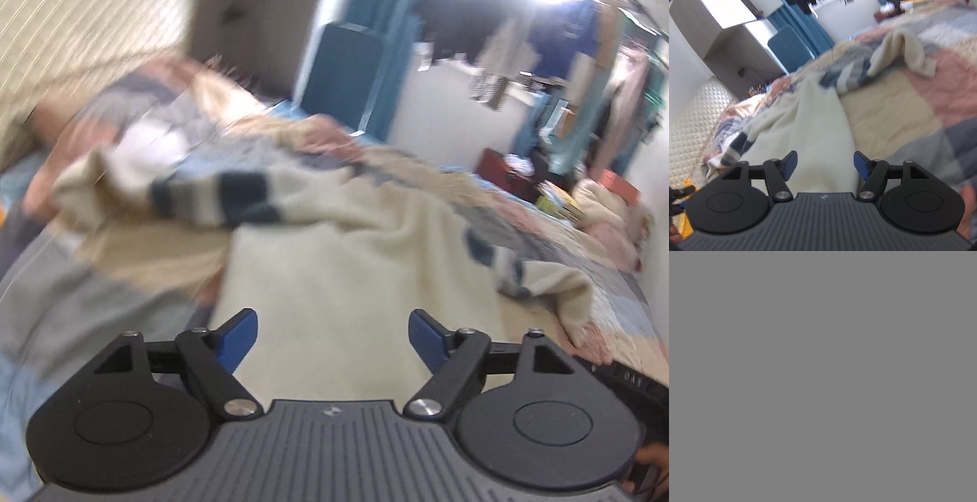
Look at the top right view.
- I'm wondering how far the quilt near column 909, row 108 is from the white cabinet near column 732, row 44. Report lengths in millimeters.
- Approximately 1816 mm.
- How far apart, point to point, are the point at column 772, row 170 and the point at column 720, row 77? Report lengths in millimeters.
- Approximately 1619 mm.
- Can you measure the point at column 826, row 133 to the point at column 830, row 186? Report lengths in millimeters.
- Approximately 122 mm.
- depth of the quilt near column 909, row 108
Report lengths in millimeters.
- Approximately 232 mm.
